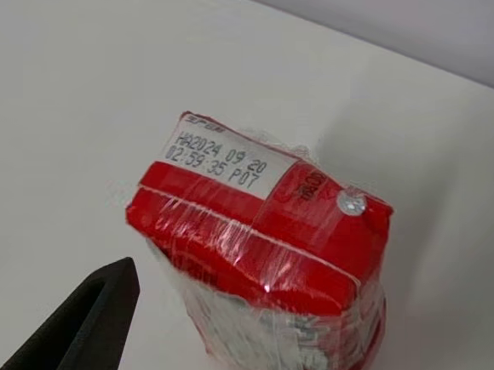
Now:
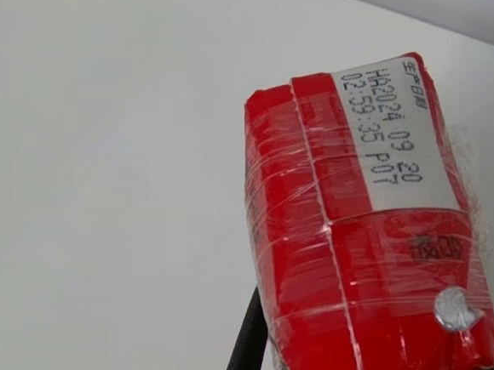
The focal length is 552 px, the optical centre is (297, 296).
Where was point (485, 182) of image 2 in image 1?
[492, 231]
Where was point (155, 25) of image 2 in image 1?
[161, 62]
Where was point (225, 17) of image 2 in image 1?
[232, 55]
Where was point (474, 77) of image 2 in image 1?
[482, 123]
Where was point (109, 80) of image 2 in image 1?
[114, 117]
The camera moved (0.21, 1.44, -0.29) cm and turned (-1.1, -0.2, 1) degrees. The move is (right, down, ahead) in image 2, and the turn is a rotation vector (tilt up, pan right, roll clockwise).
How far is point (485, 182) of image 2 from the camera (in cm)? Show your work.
Same point in image 1: (492, 231)
Lens distortion: small
Corrected for the turn = (492, 231) rotated by (1.1, 0.2, -1) degrees = (493, 217)
Shift in y = 217 - 182 = 35 px
Pixels from centre = 217 - 296 = -79 px
Depth = (focal length × move down - pixels from centre × move ahead) / shift = (552 × 1.44 - (-79) × (-0.29)) / 35 = (794.88 - 22.91) / 35 = 771.97 / 35 = 22.1 cm
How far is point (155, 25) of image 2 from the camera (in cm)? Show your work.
Same point in image 1: (161, 62)
Lens distortion: small
Corrected for the turn = (161, 62) rotated by (1.1, 0.2, -1) degrees = (158, 52)
Shift in y = 52 - 25 = 27 px
Pixels from centre = 52 - 296 = -244 px
Depth = (focal length × move down - pixels from centre × move ahead) / shift = (552 × 1.44 - (-244) × (-0.29)) / 27 = (794.88 - 70.76) / 27 = 724.12 / 27 = 26.8 cm
